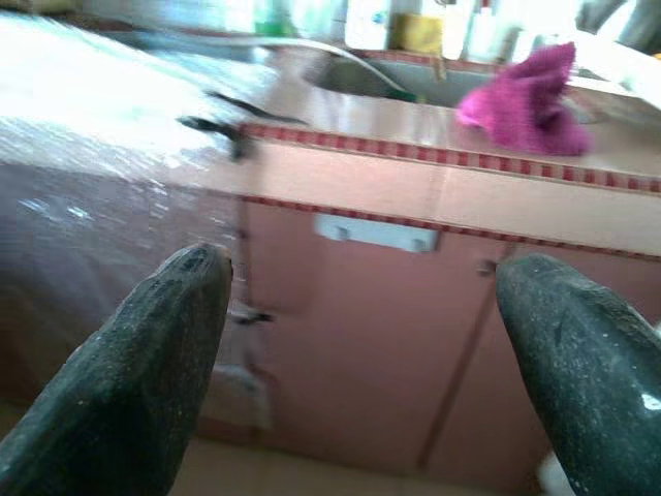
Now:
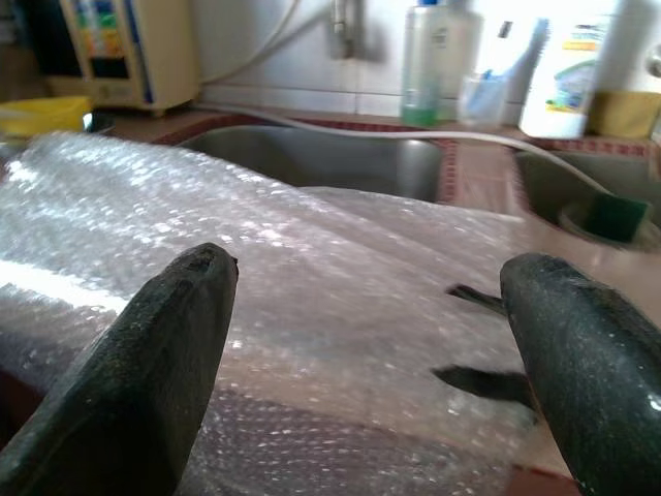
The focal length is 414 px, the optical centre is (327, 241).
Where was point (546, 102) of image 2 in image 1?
[359, 19]
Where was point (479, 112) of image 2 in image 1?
[312, 26]
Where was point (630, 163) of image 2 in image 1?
[420, 69]
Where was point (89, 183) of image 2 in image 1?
out of view
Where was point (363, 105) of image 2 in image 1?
[227, 20]
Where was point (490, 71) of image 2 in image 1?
out of view
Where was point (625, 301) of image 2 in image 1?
on the gripper
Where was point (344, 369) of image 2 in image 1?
[128, 121]
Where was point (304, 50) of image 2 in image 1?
out of view
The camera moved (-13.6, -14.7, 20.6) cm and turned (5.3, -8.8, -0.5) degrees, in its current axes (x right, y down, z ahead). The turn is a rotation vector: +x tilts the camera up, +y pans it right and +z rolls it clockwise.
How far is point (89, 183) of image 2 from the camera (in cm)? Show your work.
In image 1: out of view, so can't triangulate
Depth ≈ 38.1 cm
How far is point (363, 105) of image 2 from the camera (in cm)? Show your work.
In image 1: (227, 20)
Lens distortion: small
With the camera's turn undone = (227, 20) rotated by (-5.3, 8.8, 0.5) degrees = (297, 71)
Shift in x = 297 − 363 = -66 px
Pixels from centre = 297 − 327 = -30 px
Depth = (focal length × move right − pixels from centre × move ahead) / shift = (414 × (-13.6) − (-30) × 20.6) / (-66) = (-5630.4 − (-618)) / (-66) = -5012.4 / (-66) = 75.9 cm
